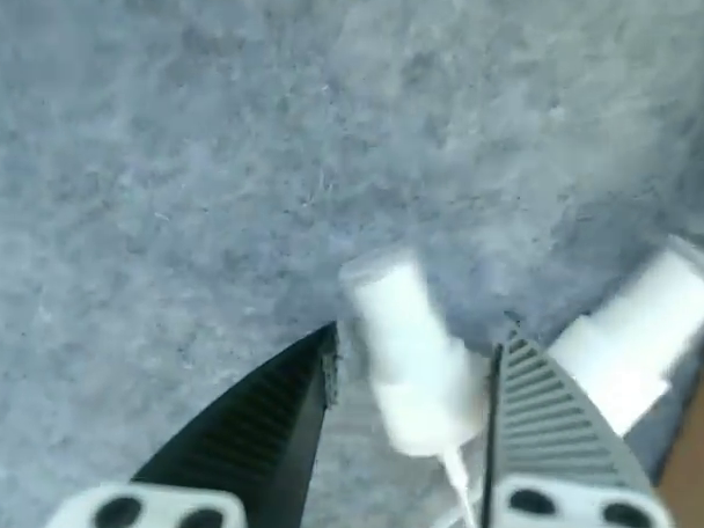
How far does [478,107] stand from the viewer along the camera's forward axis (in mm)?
108

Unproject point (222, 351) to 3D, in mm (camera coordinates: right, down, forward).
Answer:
(-31, 21, 126)

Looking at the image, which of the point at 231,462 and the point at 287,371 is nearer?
the point at 231,462

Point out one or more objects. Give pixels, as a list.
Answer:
- thin dip tube (405, 375)

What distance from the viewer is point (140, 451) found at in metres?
0.135

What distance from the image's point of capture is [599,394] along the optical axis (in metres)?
0.105

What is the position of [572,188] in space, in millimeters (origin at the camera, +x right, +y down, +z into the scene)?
(47, -16, 112)

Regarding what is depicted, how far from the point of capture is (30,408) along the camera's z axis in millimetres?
132

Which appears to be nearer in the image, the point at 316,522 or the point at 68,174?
the point at 68,174

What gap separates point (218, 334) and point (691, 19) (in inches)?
4.71

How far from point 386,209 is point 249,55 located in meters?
0.042

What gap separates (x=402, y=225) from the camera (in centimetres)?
11.5

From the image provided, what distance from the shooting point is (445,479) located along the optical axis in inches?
5.31

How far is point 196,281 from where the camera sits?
0.396 feet

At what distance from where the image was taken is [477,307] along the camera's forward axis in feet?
0.395

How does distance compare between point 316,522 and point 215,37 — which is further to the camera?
point 316,522

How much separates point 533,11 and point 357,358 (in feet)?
0.271

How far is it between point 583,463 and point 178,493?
0.063 m
